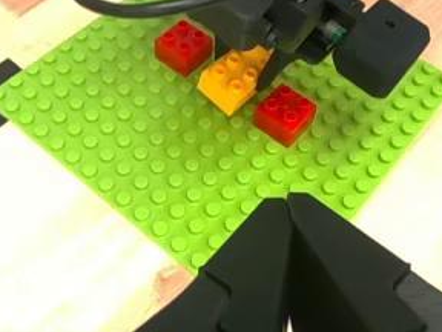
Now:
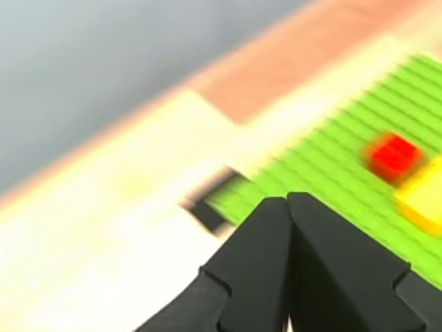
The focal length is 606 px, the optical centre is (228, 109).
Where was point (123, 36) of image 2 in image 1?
out of view
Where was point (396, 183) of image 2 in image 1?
[185, 72]
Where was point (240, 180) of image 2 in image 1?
[17, 73]
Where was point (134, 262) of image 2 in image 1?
out of view
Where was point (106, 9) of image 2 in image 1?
out of view
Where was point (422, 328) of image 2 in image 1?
on the gripper
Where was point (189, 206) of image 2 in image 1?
out of view
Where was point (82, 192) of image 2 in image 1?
out of view
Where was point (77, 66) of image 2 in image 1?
out of view
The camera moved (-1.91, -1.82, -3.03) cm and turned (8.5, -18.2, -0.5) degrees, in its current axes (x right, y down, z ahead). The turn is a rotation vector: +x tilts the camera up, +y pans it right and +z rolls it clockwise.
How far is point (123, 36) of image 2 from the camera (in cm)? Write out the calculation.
In image 1: out of view, so can't triangulate
Depth by eye: about 117.3 cm
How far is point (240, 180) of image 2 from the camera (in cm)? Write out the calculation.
In image 1: (17, 73)
Lens distortion: small
With the camera's turn undone = (17, 73) rotated by (-8.5, 18.2, 0.5) degrees = (217, 162)
Parallax in x = 217 - 240 = -23 px
Pixels from centre = 217 - 228 = -11 px
Depth = (focal length * move right - pixels from centre * move ahead) / parallax = (606 * (-1.91) - (-11) * (-3.03)) / (-23) = (-1157.46 - 33.33) / (-23) = -1190.79 / (-23) = 51.8 cm
